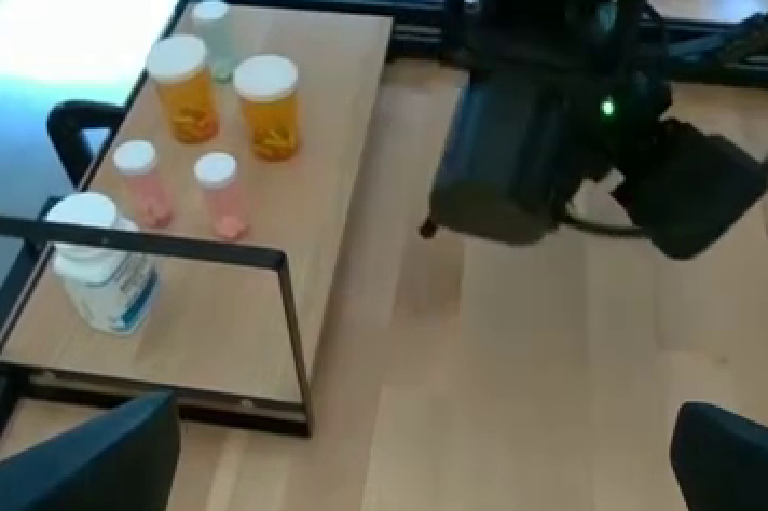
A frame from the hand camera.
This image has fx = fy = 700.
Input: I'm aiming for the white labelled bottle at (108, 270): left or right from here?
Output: left
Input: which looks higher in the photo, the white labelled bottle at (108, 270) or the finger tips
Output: the white labelled bottle at (108, 270)
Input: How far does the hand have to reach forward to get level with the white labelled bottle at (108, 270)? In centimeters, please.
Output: 28.7 centimeters
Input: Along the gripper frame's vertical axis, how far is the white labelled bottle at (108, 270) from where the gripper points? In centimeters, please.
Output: down by 5.9 centimeters
